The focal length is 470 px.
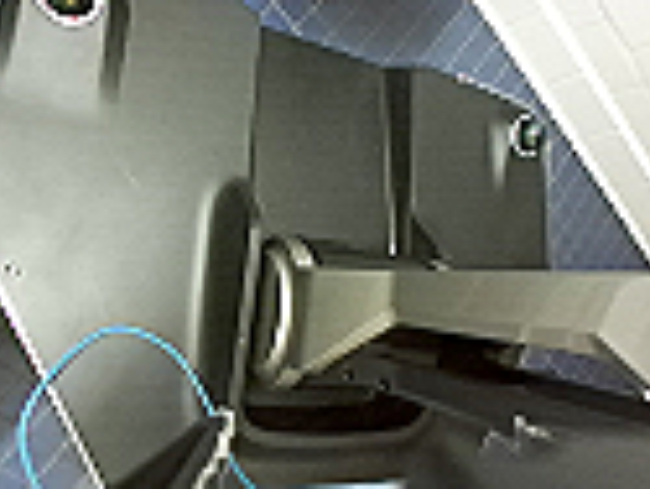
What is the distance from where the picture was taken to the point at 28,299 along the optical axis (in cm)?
33.4

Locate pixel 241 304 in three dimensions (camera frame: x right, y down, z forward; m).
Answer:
(-0.069, 0.049, 0.380)

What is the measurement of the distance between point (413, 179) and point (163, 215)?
11.29 inches

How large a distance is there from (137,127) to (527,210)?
492 millimetres

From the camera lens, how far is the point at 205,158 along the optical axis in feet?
1.379

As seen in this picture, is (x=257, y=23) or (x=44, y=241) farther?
(x=257, y=23)

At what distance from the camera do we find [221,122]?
43.4cm

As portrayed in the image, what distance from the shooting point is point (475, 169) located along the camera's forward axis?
594mm

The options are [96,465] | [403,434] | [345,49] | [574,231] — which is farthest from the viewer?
[574,231]

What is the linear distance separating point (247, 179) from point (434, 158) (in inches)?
9.53

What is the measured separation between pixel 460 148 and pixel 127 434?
1.566 ft

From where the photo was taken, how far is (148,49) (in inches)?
16.15

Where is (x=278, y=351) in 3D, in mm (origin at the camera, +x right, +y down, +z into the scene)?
(-36, 81, 348)

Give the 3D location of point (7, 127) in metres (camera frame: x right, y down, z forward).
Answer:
(-0.248, -0.092, 0.346)

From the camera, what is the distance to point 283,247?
1.242 ft

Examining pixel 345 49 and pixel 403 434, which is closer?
pixel 403 434

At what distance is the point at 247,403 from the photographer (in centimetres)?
42.4

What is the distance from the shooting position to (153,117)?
40.4 cm

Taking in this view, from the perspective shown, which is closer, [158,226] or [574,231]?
[158,226]

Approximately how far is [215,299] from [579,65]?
3.111ft

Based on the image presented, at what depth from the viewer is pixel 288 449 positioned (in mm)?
415

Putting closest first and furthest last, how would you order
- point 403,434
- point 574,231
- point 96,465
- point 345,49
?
point 96,465 → point 403,434 → point 345,49 → point 574,231

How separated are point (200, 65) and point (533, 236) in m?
0.466
